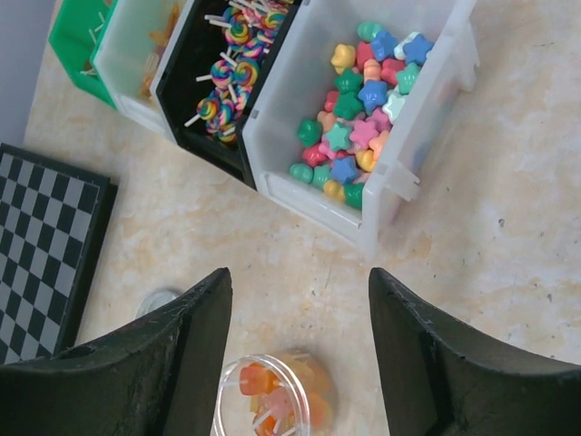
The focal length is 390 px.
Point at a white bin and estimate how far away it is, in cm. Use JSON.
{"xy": [290, 102], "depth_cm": 31.0}
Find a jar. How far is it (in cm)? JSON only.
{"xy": [277, 394], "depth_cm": 29.3}
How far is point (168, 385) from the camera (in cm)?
7.9
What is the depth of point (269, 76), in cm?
29.2
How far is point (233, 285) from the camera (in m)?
0.382
